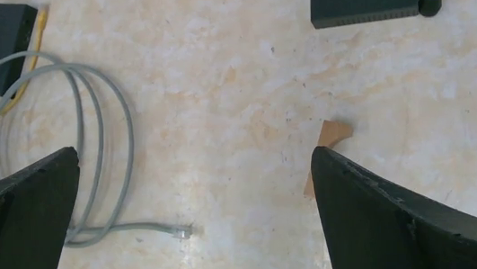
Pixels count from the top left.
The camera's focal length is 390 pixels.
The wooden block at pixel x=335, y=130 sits 256 mm from the gripper's fingertips.
